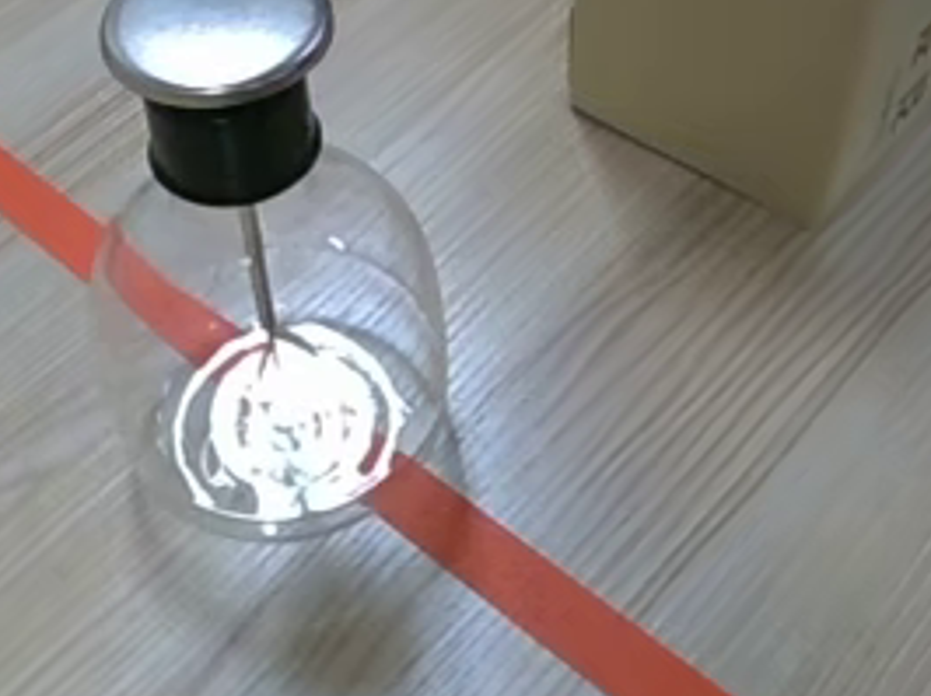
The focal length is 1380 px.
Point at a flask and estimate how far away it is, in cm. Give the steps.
Pixel: (267, 299)
Opposite edges: (91, 284), (403, 206)
Apparent span = √((403 − 91)² + (284 − 206)²) = 322 px
Real span ≈ 8.2 cm
Depth = focal length × real span ÷ apparent span = 1380 × 8.2 ÷ 322 = 35.1 cm
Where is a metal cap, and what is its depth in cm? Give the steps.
Pixel: (215, 29)
Opposite edges: (103, 29), (330, 29)
Apparent span = 330 − 103 = 227 px
Real span ≈ 4.8 cm
Depth = focal length × real span ÷ apparent span = 1380 × 4.8 ÷ 227 = 29.2 cm
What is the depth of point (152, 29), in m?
0.287
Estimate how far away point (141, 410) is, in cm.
35.5
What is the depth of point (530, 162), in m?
0.463
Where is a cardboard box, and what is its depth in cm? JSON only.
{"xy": [757, 40], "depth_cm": 39.7}
